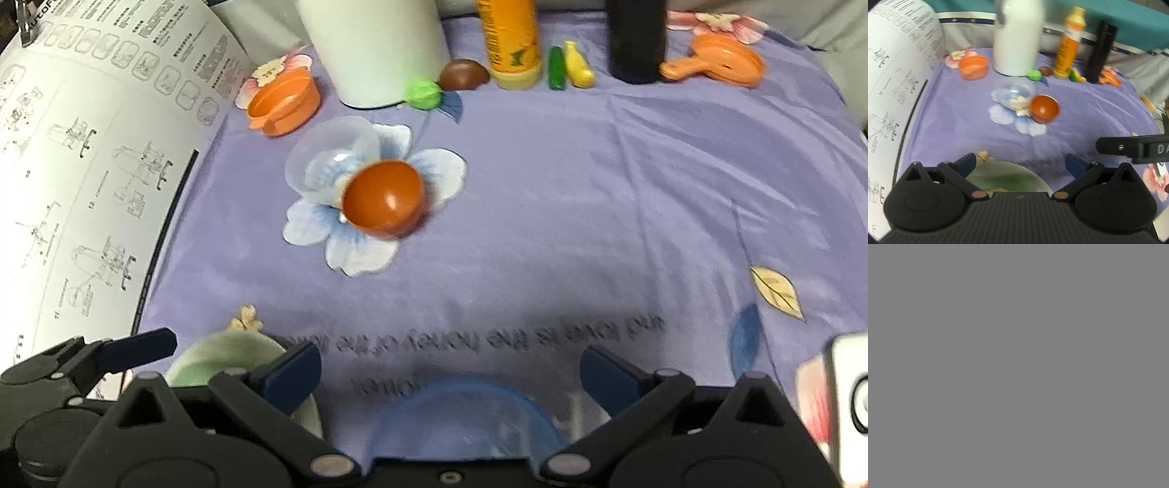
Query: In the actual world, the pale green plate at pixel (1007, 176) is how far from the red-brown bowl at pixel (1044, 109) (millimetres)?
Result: 170
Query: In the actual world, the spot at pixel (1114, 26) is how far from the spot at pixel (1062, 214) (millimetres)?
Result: 481
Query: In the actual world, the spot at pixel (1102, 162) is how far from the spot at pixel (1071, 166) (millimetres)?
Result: 187
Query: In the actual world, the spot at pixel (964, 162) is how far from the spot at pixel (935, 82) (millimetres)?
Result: 328
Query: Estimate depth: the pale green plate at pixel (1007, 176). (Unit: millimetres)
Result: 206
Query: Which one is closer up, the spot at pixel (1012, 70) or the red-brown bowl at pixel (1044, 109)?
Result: red-brown bowl at pixel (1044, 109)
